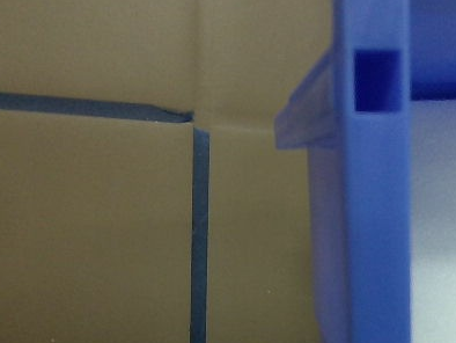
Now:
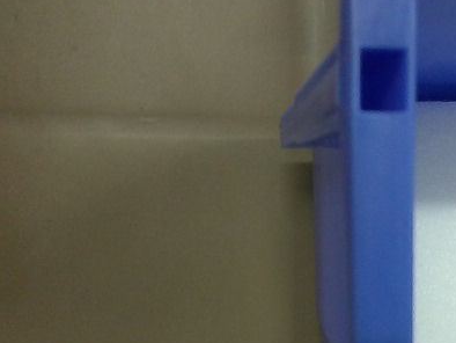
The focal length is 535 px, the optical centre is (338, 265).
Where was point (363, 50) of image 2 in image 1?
moved
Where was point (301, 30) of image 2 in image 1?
out of view
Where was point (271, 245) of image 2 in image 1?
out of view
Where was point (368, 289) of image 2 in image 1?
moved
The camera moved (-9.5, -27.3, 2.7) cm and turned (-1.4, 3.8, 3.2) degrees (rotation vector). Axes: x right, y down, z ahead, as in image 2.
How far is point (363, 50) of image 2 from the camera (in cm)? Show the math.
In image 1: it moved, so can't triangulate
Depth ≈ 9.1 cm
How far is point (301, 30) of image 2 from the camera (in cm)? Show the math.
In image 1: out of view, so can't triangulate
Depth ≈ 24.0 cm
